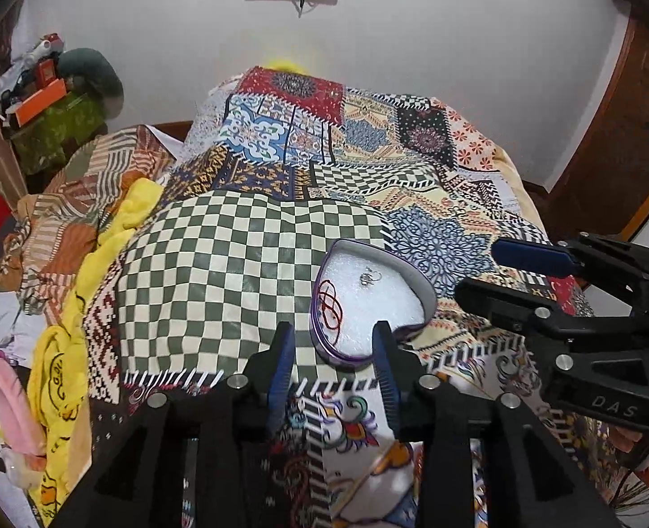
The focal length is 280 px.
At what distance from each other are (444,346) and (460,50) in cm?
148.2

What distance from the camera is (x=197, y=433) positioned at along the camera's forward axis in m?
0.064

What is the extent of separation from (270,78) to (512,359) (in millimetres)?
680

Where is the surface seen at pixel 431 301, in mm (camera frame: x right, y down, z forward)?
(85, 30, 207)

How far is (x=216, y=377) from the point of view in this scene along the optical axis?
0.163 meters

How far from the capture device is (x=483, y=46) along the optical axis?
0.902 m

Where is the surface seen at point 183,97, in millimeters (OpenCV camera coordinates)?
(-730, -845, 1085)

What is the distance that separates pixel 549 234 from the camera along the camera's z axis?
149.0cm

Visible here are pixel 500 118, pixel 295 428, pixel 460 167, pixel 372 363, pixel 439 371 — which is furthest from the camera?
pixel 500 118

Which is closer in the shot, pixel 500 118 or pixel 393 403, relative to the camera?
pixel 393 403

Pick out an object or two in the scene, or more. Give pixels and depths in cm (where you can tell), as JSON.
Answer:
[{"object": "striped brown blanket", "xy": [88, 196]}, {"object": "patchwork bedspread", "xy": [253, 259], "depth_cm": 23.4}, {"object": "heart-shaped tin", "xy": [370, 312], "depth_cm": 20.6}, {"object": "yellow cloth", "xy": [61, 375]}]

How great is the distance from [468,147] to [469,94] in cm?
96.9

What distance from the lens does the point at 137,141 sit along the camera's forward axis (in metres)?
0.653

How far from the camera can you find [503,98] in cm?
113.7

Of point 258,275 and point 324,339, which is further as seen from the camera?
point 258,275

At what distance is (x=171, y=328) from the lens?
185 mm

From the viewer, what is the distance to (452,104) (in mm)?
1214

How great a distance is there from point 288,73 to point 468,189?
50.5 centimetres
